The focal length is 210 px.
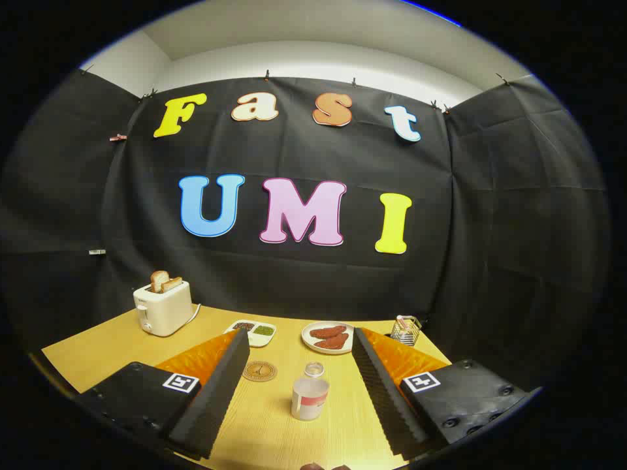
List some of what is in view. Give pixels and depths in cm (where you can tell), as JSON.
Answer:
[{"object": "coaster", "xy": [260, 371], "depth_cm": 41.1}, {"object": "table", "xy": [97, 356]}, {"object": "bottle", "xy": [310, 393], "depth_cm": 25.2}]

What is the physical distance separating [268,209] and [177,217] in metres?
0.44

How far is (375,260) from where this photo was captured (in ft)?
2.93

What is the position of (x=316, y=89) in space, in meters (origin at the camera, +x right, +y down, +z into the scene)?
(0.024, -0.881, 0.876)

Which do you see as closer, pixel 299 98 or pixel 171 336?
pixel 171 336

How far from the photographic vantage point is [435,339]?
0.87 metres

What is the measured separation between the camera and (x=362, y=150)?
35.19 inches

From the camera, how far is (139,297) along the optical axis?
17.92 inches

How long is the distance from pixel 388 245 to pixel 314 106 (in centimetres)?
84.3

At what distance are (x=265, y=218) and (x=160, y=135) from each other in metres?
0.84

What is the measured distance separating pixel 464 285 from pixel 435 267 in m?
0.19

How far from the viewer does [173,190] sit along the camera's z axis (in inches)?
33.02

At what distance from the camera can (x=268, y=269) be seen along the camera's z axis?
0.87 metres

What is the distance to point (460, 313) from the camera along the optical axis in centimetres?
79.1

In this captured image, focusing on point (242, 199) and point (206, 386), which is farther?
point (242, 199)

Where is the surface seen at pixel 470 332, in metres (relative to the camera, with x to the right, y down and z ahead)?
(0.759, 0.519, 0.707)

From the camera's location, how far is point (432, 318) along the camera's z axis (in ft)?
3.07
